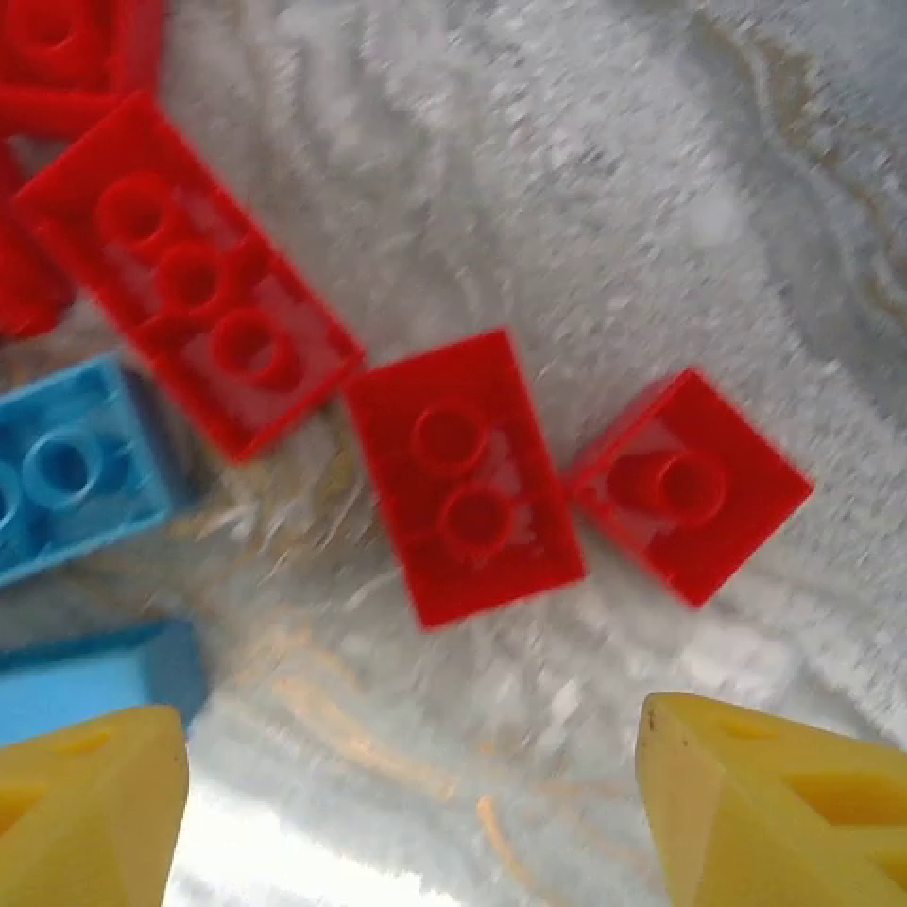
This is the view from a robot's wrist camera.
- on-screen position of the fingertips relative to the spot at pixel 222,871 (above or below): Above
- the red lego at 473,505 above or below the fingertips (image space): Above
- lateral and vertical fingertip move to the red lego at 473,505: Right: 0.012 m and up: 0.006 m
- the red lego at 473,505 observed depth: 0.134 m
